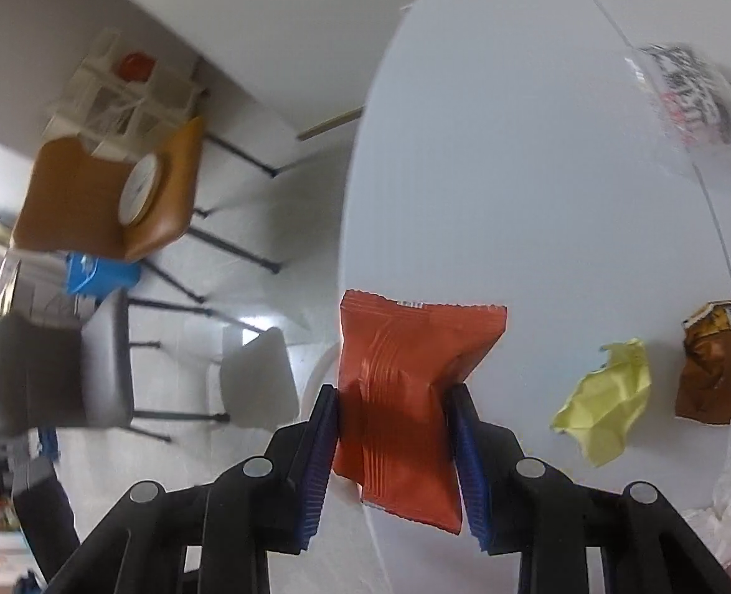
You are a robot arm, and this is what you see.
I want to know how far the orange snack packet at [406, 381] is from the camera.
11.0 centimeters
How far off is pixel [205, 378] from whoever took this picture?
144.2 centimeters
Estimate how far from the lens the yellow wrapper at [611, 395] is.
16.0 centimeters
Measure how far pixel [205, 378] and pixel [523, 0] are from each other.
155.0 centimeters
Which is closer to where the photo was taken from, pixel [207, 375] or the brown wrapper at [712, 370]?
the brown wrapper at [712, 370]
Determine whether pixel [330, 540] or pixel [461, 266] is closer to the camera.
pixel [461, 266]
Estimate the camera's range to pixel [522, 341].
21.0 centimeters
